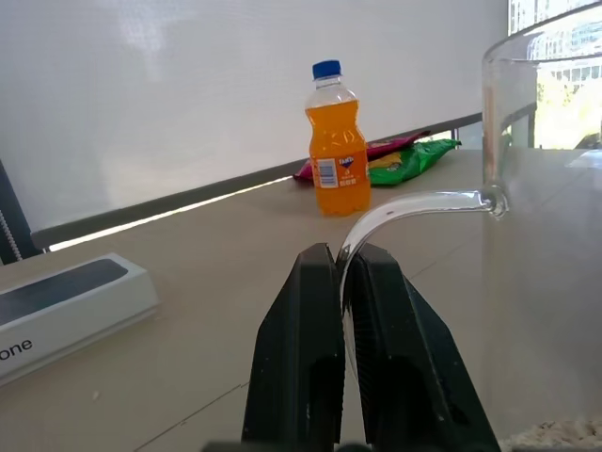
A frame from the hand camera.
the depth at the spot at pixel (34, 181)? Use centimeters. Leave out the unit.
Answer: 56.1
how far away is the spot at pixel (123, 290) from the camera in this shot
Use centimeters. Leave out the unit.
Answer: 25.5
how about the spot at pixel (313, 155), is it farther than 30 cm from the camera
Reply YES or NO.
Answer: YES
